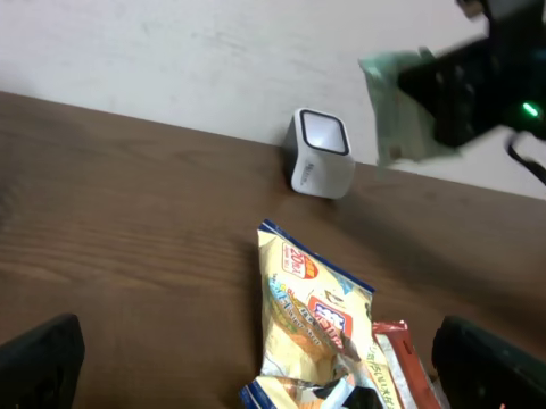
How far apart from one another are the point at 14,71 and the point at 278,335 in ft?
1.664

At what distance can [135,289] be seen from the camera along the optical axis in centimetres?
29.8

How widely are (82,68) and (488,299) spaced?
0.615 m

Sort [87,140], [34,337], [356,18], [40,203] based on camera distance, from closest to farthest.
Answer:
1. [34,337]
2. [40,203]
3. [87,140]
4. [356,18]

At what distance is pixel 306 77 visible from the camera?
0.583 metres

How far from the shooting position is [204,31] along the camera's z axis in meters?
0.513

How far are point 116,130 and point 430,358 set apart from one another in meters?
0.469

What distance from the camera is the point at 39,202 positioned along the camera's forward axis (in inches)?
13.48

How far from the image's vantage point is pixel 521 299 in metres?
0.478

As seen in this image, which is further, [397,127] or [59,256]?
[397,127]

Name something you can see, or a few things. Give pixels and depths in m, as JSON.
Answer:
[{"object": "white scanner", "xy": [320, 153], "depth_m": 0.499}, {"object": "packet", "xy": [398, 108], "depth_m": 0.355}]

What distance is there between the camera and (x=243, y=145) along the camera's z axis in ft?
1.967

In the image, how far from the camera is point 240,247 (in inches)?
15.21

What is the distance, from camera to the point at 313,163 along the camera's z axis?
1.629 feet

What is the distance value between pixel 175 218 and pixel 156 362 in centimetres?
17.0

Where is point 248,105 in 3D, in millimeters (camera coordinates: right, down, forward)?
(-40, -158, 588)

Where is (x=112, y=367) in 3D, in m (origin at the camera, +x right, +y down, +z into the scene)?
(-0.107, 0.108, 0.239)

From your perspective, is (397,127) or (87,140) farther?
(87,140)
